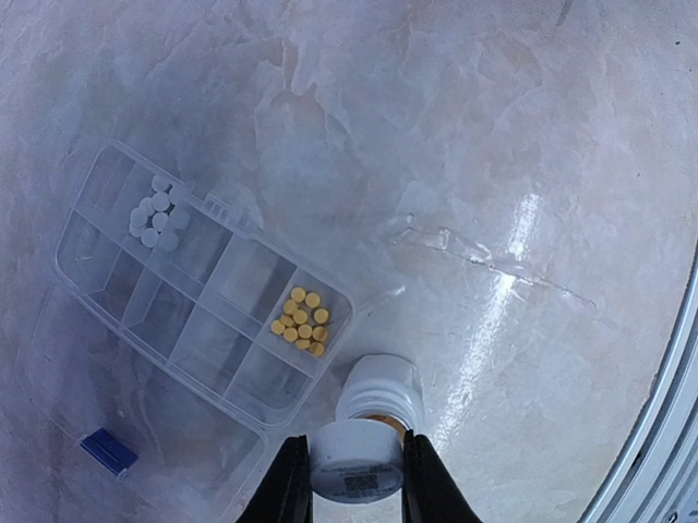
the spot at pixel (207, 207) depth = 5.8 inches
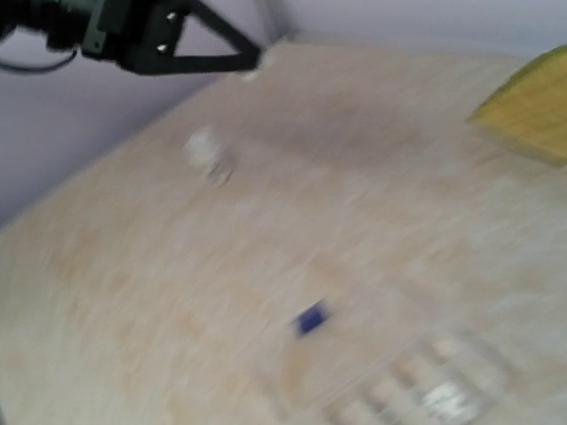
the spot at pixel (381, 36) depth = 31.6 inches
